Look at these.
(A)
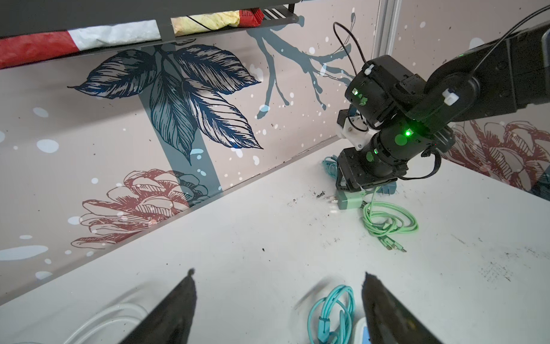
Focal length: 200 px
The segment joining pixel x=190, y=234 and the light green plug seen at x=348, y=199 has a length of 33.2 centimeters.
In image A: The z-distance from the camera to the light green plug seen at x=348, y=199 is 41.3 centimeters.
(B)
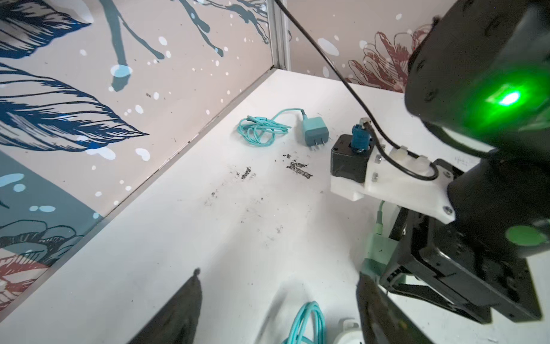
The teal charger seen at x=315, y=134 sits 35.5 centimeters from the camera.
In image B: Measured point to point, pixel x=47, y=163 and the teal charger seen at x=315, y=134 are 39.7 centimeters apart.
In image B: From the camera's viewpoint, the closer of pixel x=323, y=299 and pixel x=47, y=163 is pixel x=323, y=299.
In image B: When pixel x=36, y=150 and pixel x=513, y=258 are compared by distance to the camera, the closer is pixel x=513, y=258.
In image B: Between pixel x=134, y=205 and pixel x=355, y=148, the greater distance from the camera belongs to pixel x=134, y=205.
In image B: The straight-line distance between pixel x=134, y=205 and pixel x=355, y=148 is 35.4 centimeters.
